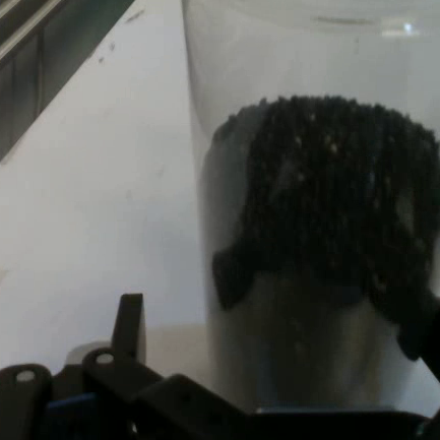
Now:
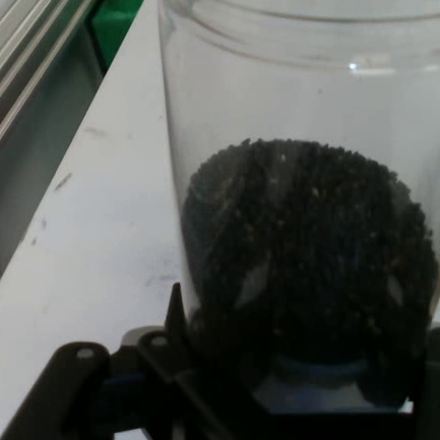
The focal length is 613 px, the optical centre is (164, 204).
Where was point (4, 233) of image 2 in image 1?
[47, 102]
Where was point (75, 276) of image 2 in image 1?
[138, 92]
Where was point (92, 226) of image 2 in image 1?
[160, 55]
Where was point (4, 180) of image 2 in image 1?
[57, 49]
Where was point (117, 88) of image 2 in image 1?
out of view
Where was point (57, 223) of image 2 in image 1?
[125, 48]
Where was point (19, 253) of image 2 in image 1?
[86, 67]
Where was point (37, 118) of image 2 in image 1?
out of view
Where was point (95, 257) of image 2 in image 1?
[159, 80]
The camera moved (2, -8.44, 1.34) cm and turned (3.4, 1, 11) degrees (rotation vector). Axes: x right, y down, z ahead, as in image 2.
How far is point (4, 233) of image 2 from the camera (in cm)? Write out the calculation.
Match in image 1: (47, 102)
Lens distortion: small
Corrected for the turn = (47, 102) rotated by (-3.4, -1, -11) degrees = (23, 164)
Parallax in y = 164 - 233 = -69 px
Pixels from centre = 164 - 204 = -40 px
Depth = (focal length · move down - pixels from centre · move ahead) / parallax = (613 · (-8.44) - (-40) · 1.34) / (-69) = (-5173.72 - (-53.6)) / (-69) = -5120.12 / (-69) = 74.2 cm
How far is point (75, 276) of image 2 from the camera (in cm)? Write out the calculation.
Match in image 1: (138, 92)
Lens distortion: small
Corrected for the turn = (138, 92) rotated by (-3.4, -1, -11) degrees = (110, 137)
Parallax in y = 137 - 276 = -139 px
Pixels from centre = 137 - 204 = -67 px
Depth = (focal length · move down - pixels from centre · move ahead) / parallax = (613 · (-8.44) - (-67) · 1.34) / (-139) = (-5173.72 - (-89.78)) / (-139) = -5083.94 / (-139) = 36.6 cm
